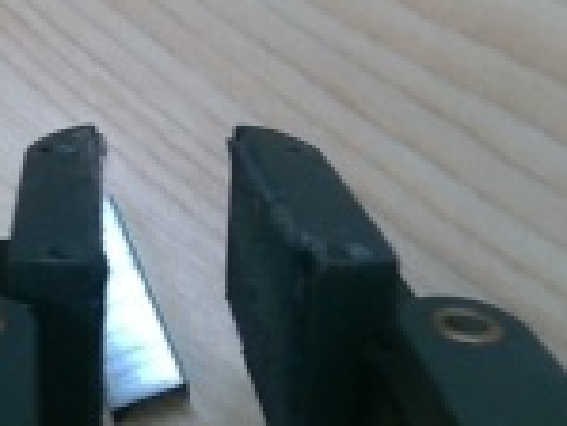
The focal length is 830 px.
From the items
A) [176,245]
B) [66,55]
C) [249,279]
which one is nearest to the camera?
[249,279]

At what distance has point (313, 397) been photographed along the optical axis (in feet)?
0.258

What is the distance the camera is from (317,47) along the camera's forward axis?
168 millimetres

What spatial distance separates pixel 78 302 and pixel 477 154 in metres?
0.101

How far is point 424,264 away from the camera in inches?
5.69

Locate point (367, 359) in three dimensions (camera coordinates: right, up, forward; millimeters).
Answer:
(7, -13, 78)

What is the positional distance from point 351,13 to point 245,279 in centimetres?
9.6

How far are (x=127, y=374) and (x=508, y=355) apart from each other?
7.0cm

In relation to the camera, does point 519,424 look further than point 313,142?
No

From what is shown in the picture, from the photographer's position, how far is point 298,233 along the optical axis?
0.255 feet

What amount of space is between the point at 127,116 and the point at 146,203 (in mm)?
20

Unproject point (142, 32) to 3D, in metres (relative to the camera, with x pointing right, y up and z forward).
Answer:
(-0.029, 0.038, 0.169)

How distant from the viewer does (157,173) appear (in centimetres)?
15.1

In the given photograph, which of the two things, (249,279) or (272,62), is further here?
(272,62)

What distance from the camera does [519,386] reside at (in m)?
0.068

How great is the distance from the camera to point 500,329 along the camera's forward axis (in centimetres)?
7.4

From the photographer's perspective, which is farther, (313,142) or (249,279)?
(313,142)

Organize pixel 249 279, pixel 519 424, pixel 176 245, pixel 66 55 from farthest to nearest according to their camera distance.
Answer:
pixel 66 55 > pixel 176 245 > pixel 249 279 > pixel 519 424

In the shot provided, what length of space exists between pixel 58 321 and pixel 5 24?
0.381ft

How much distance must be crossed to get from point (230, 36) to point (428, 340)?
110mm

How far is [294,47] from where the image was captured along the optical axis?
6.60 inches

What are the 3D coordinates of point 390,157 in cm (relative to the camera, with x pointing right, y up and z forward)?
(1.8, 1.0, 15.5)

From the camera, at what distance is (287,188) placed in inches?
3.37
